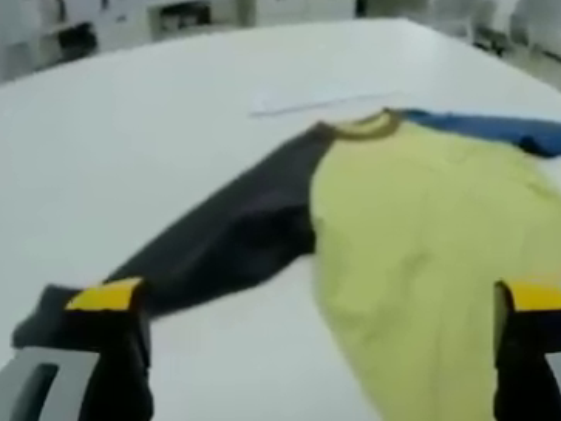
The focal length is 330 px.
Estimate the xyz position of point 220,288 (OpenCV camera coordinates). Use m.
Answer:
(-0.052, 0.068, 0.274)

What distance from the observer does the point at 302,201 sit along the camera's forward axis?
0.34m

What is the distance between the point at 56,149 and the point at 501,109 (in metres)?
0.80

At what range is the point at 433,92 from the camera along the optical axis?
542 millimetres

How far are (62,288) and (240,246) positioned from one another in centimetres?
18.8

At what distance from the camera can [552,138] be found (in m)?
0.38

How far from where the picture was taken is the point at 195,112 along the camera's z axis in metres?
0.52

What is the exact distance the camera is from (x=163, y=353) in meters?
0.23

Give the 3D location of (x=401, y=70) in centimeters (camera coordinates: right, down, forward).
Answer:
(25.7, -29.5, 62.3)

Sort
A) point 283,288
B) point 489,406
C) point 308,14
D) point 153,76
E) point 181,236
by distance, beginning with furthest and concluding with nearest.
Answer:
point 308,14 > point 153,76 > point 181,236 > point 283,288 > point 489,406

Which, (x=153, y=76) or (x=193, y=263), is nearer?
(x=193, y=263)

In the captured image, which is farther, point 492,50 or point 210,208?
point 492,50

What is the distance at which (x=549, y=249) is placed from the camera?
0.850ft

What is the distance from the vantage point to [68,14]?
1582mm

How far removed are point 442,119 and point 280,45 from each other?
50.7cm

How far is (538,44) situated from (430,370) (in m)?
5.12

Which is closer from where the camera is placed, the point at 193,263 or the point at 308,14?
the point at 193,263

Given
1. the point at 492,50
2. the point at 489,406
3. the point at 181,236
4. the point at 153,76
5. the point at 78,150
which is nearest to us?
the point at 489,406

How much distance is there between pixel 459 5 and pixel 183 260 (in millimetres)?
2746

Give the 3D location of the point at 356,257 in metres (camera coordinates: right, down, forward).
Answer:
(0.066, 0.043, 0.288)

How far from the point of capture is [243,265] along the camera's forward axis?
0.29m

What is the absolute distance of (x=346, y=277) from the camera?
0.28 metres

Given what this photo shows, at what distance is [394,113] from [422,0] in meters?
2.71
